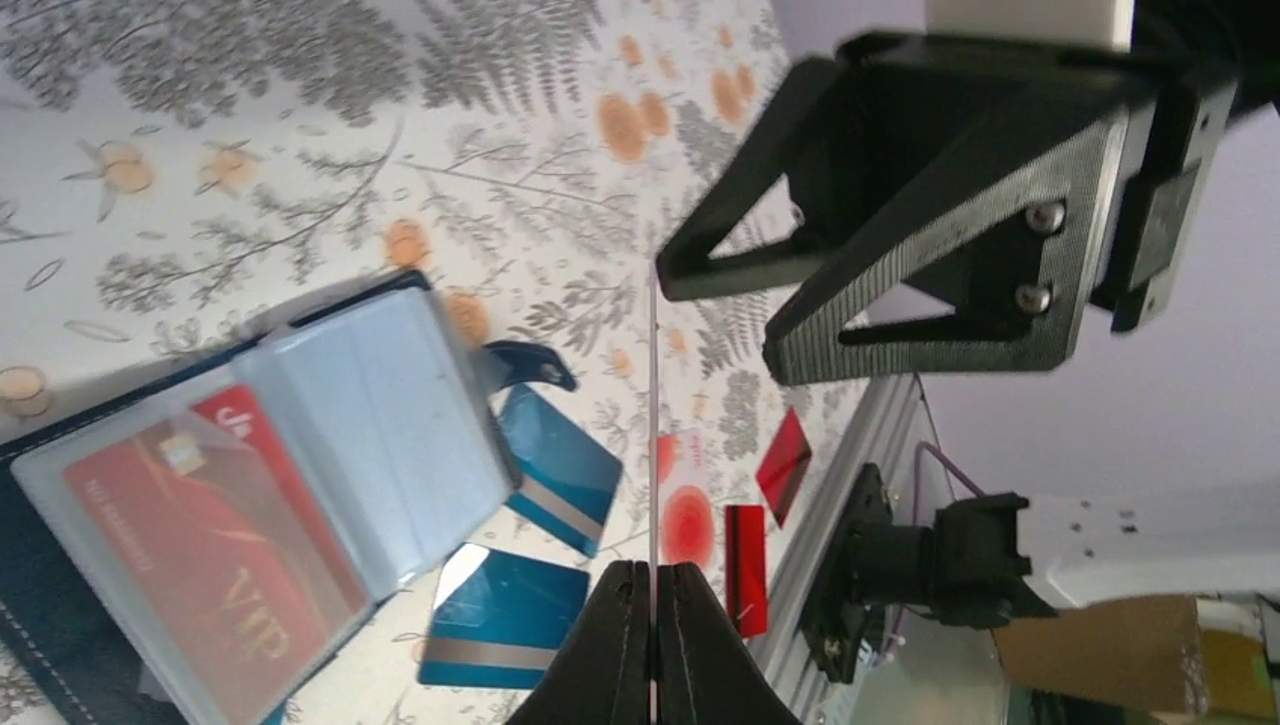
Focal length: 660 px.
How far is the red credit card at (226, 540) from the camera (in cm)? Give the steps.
Actual size ≈ 8.7 cm
Edge pixels: (150, 426), (311, 666)
Size in the image = √((311 - 150)² + (666 - 426)²) = 289 px
Depth = focal length × actual size / size in the image = 660 × 8.7 / 289 = 19.9 cm
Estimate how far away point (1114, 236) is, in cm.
15.0
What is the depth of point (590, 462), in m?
0.332
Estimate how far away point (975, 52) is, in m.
0.162
